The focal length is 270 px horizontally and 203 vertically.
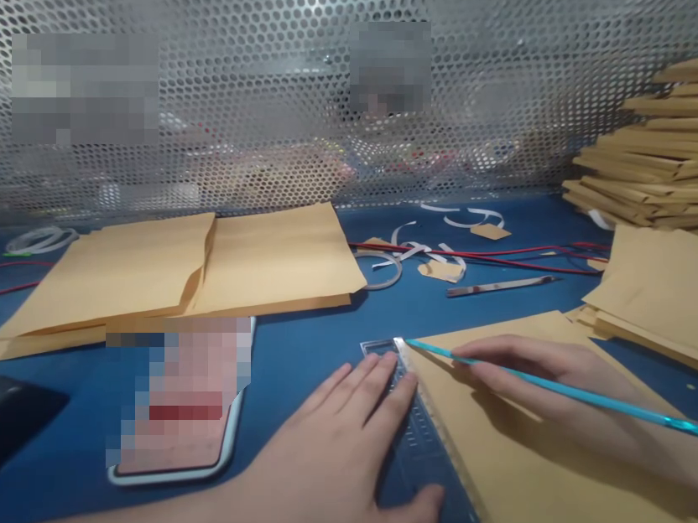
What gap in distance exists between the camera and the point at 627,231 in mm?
348

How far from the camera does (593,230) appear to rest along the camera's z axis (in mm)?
400

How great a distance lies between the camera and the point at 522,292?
0.31m

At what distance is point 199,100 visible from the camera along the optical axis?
0.53 metres

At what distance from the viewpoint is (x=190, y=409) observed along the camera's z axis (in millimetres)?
235

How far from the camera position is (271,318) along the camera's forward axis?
0.970ft

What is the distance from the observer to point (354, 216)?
480mm

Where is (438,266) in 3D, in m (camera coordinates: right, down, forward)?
(0.115, 0.009, 0.360)

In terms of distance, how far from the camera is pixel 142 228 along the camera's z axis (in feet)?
1.42

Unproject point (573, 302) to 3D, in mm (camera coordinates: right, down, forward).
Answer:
(234, 58, 295)

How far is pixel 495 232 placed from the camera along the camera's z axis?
1.363 ft

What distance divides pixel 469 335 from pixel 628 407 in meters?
0.12

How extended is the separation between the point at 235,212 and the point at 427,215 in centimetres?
34.3

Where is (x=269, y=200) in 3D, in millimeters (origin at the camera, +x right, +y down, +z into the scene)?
(-149, -150, 499)

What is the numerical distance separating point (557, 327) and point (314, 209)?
0.38 metres
